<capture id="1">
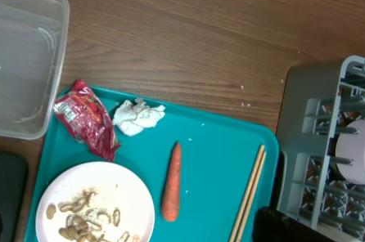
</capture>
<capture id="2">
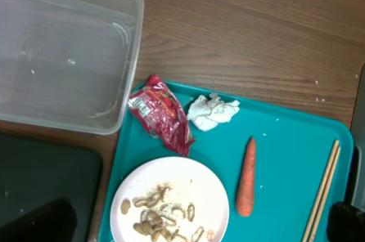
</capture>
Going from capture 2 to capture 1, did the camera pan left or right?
right
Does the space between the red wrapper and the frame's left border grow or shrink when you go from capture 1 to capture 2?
grow
